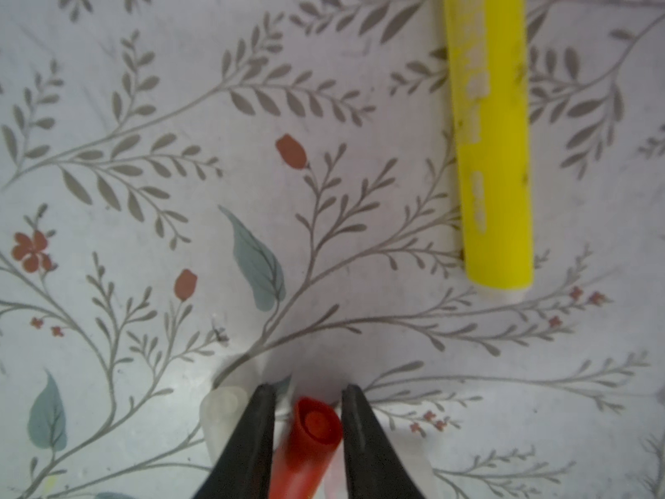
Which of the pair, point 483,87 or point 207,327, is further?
point 207,327

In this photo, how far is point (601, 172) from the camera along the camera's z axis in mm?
84

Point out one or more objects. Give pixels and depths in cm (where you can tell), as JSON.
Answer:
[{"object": "worktop", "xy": [129, 281], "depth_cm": 8.2}, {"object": "yellow pen", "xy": [491, 151], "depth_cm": 6.7}, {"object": "clear cap", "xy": [221, 411]}, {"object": "red cap", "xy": [314, 427], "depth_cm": 8.9}]

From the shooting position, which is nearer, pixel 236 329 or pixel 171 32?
pixel 171 32

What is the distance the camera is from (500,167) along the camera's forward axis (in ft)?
0.222

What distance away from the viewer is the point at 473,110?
0.067 m

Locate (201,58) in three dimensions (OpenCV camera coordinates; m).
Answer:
(-0.034, -0.046, 0.068)

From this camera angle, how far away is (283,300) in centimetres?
8.7

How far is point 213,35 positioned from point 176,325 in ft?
0.261

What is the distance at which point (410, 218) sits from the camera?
84mm

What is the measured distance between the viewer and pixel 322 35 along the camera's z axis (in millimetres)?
69

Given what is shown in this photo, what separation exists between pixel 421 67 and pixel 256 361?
0.095m

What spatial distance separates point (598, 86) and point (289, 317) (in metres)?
0.103

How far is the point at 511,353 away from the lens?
3.84 inches

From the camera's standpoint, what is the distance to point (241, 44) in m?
0.068

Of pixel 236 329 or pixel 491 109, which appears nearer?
pixel 491 109

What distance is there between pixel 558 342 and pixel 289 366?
0.088 meters

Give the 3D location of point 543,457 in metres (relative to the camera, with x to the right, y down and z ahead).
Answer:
(0.076, 0.071, 0.110)
